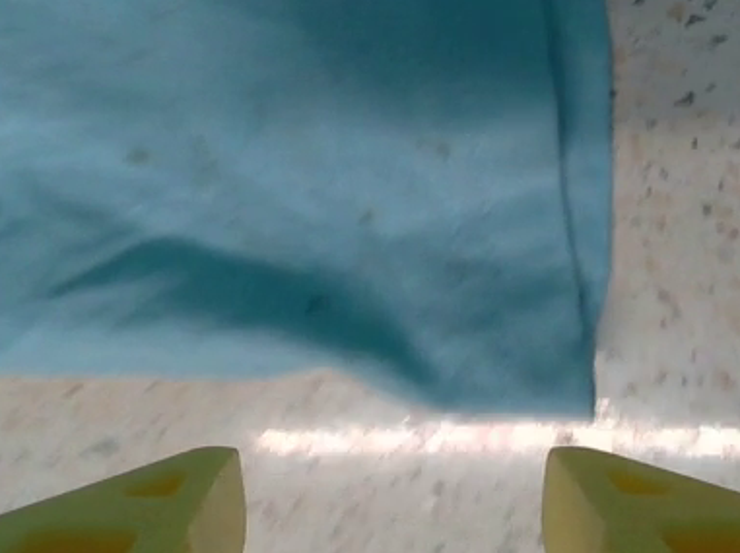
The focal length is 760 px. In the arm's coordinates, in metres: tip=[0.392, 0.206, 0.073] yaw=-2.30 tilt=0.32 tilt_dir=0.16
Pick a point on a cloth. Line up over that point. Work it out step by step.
Cloth: at (181, 51)
Going straight down, the gripper lands at: (466, 305)
Gap right in the image ≈ -0.057 m
Gap up in the image ≈ 0.049 m
Image right, in the arm's axes = (cos(yaw), sin(yaw)) = (cos(-2.30), sin(-2.30)) = (-0.666, -0.746)
Image up, in the arm's axes = (-sin(yaw), cos(yaw)) = (0.746, -0.666)
Move = gap right × image right + gap up × image up = -0.057 × (-0.666, -0.746) + 0.049 × (0.746, -0.666) = (0.075, 0.010) m
Goal = tip + move = (0.392, 0.206) + (0.075, 0.010) = (0.467, 0.216) m
Distance to move = √(0.075² + 0.010²) = 0.076 m
Lined up before moving (within 0.02 m)? 0.076 ≥ 0.02, so no
